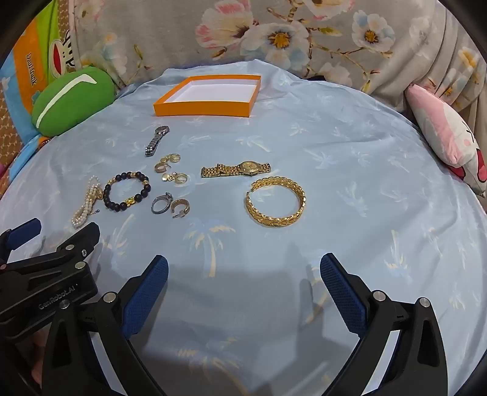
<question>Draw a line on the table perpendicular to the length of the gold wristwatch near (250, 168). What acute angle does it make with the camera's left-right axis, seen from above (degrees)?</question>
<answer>86</answer>
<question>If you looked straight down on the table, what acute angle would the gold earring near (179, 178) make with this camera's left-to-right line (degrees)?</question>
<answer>1</answer>
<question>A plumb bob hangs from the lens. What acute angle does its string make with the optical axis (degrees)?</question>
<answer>44</answer>
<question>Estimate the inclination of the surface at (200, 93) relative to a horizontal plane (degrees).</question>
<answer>7</answer>
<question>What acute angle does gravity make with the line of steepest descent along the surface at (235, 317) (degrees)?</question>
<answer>90</answer>
